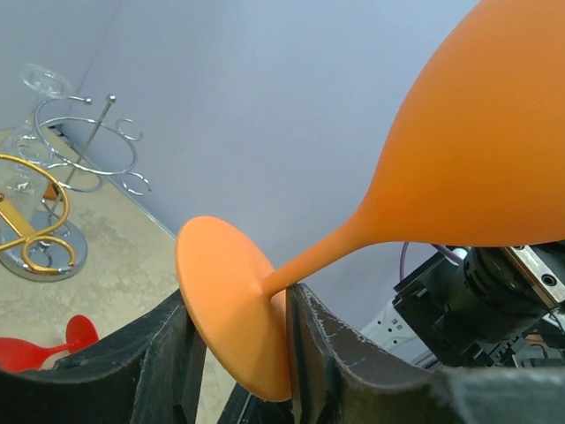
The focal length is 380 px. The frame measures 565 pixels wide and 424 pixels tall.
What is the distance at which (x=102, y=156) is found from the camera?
0.93 metres

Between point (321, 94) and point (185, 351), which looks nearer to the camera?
point (185, 351)

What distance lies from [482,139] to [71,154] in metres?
0.95

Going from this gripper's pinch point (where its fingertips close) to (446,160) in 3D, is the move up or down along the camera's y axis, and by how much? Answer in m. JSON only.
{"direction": "up", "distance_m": 0.038}

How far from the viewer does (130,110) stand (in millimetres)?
873

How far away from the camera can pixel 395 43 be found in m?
0.70

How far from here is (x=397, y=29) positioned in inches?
27.12

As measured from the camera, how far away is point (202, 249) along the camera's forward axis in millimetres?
126

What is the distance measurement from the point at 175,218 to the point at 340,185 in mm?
416

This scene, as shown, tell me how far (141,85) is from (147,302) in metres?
0.48

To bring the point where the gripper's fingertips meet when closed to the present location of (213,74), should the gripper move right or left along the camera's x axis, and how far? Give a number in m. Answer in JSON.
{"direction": "left", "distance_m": 0.132}

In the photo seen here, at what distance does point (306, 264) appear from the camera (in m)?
0.12

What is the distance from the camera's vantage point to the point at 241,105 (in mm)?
805

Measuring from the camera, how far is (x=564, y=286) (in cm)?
17.5

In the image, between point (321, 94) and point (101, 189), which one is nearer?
point (321, 94)

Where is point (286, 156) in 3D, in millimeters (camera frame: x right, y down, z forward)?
(7, -118, 816)

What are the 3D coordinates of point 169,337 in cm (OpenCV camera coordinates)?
(-2.7, 3.0, 8.9)

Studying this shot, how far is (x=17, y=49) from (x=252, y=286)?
2.564ft

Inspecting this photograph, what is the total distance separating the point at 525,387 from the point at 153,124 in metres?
0.92

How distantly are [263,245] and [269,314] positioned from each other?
0.77m

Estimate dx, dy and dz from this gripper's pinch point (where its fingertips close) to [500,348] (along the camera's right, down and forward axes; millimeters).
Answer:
(177, 76, 139)

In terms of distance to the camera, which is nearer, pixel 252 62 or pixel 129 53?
pixel 252 62

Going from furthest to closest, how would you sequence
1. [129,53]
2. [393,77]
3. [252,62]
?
[129,53] > [252,62] > [393,77]

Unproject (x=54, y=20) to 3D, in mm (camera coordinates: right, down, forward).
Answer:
(-428, -358, 686)

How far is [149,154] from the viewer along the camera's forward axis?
35.31 inches

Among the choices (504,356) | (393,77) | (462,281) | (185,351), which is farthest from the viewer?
(393,77)

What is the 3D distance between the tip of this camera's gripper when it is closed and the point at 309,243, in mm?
726
